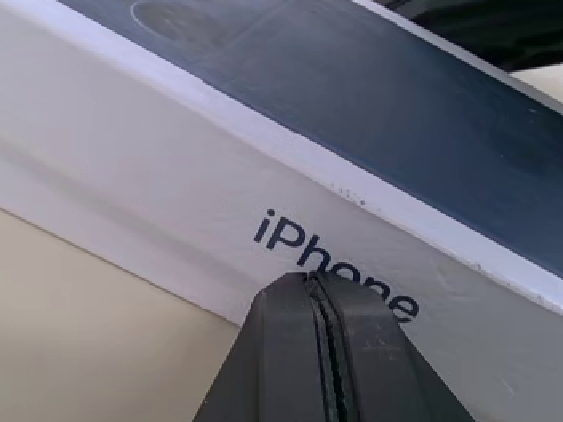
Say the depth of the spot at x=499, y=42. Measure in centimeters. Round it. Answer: 17 cm
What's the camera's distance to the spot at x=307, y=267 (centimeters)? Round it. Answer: 10 cm
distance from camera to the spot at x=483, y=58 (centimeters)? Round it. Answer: 17 cm
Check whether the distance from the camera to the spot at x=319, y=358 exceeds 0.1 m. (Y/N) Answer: N
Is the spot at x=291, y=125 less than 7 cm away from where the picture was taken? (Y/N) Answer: N
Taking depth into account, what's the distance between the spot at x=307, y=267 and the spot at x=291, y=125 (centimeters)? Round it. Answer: 2 cm
